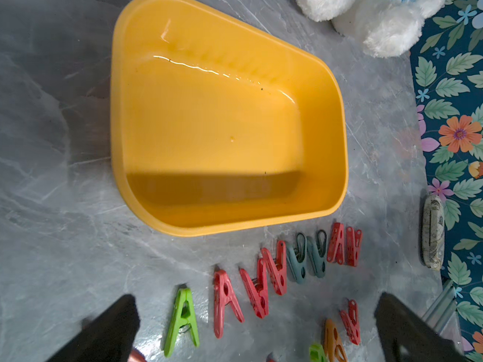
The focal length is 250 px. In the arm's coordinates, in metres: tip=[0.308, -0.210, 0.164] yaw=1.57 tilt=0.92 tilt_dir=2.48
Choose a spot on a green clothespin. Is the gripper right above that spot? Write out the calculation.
Green clothespin: at (184, 314)
Where the gripper would land: (151, 260)
Gap right in the image ~ 0.032 m
Gap up in the image ~ -0.046 m
Image right, in the arm's axes = (cos(yaw), sin(yaw)) = (cos(1.57), sin(1.57)) = (0.001, 1.000)
Image up, in the arm's axes = (-sin(yaw), cos(yaw)) = (-1.000, 0.001)
Move = gap right * image right + gap up * image up = 0.032 * (0.001, 1.000) + (-0.046) * (-1.000, 0.001) = (0.046, 0.032) m
New position = tip + move = (0.308, -0.210) + (0.046, 0.032) = (0.354, -0.178) m
Length of the move = sqrt(0.046**2 + 0.032**2) = 0.056 m
Lined up (within 0.02 m)? 0.056 >= 0.02, so no
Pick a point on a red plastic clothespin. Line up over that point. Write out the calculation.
Red plastic clothespin: at (350, 317)
Where the gripper would land: (151, 260)
Gap right in the image ~ 0.291 m
Gap up in the image ~ -0.101 m
Image right, in the arm's axes = (cos(yaw), sin(yaw)) = (cos(1.57), sin(1.57)) = (0.001, 1.000)
Image up, in the arm's axes = (-sin(yaw), cos(yaw)) = (-1.000, 0.001)
Move = gap right * image right + gap up * image up = 0.291 * (0.001, 1.000) + (-0.101) * (-1.000, 0.001) = (0.101, 0.291) m
New position = tip + move = (0.308, -0.210) + (0.101, 0.291) = (0.409, 0.081) m
Length of the move = sqrt(0.101**2 + 0.291**2) = 0.308 m
Lined up already (within 0.02 m)? 0.308 >= 0.02, so no
